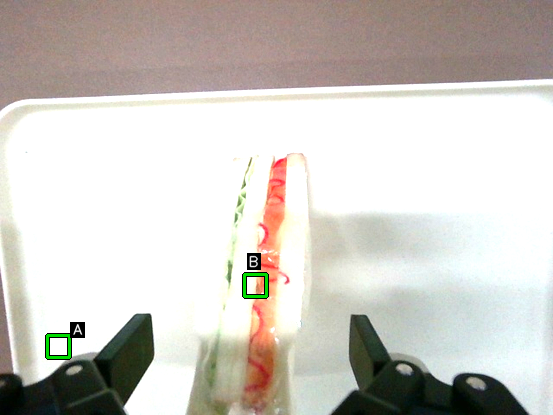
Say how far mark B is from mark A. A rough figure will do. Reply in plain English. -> Close to 8 inches.
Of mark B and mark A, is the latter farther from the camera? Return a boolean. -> True
